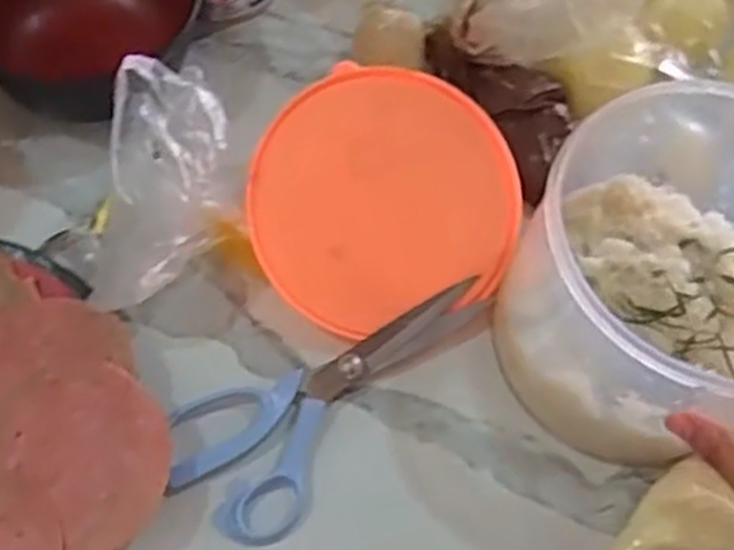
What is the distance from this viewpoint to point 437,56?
1.964 ft

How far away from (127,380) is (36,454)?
6.1 centimetres

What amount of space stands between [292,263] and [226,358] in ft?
0.215

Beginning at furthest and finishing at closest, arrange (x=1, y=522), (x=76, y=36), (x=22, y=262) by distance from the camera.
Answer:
(x=76, y=36) > (x=22, y=262) > (x=1, y=522)

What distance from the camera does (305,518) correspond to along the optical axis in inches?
18.65

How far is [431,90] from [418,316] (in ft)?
0.413

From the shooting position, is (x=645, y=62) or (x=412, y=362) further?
(x=645, y=62)

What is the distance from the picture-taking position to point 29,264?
490 mm

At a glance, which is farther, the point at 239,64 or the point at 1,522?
the point at 239,64

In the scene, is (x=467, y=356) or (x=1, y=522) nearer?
(x=1, y=522)

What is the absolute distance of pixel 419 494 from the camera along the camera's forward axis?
0.486 meters

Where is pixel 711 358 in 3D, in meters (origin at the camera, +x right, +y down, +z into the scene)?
(0.170, 0.042, 0.474)

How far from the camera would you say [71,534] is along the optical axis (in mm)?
431

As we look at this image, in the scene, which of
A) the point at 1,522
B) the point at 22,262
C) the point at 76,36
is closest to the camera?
the point at 1,522

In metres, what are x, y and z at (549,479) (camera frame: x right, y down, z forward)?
(0.096, 0.109, 0.500)

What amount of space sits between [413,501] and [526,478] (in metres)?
0.063

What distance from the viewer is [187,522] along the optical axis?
0.467 m

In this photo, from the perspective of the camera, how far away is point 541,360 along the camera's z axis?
1.535 ft

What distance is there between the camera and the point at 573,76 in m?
0.566

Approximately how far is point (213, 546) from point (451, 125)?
0.259 metres

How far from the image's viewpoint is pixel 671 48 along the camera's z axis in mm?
586

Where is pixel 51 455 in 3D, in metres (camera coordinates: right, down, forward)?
(-0.161, 0.092, 0.457)

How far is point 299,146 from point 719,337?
0.236 meters
